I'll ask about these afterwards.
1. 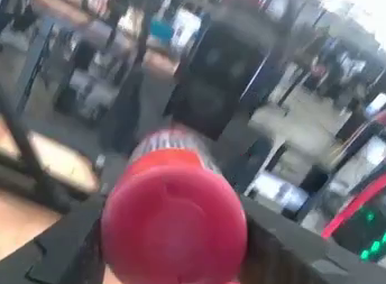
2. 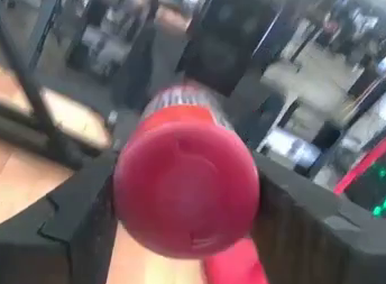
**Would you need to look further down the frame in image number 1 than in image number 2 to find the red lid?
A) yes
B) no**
A

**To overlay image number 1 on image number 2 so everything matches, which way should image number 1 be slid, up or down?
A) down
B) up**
B

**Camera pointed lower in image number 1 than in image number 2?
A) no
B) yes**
A

